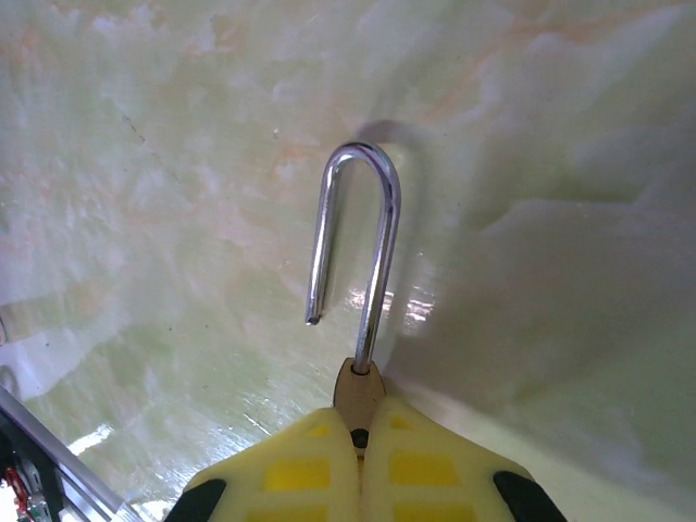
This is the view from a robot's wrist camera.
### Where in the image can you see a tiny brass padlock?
(358, 383)

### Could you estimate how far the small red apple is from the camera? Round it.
The camera can't see the small red apple from here.

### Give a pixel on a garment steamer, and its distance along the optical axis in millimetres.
The camera can't see the garment steamer from here.

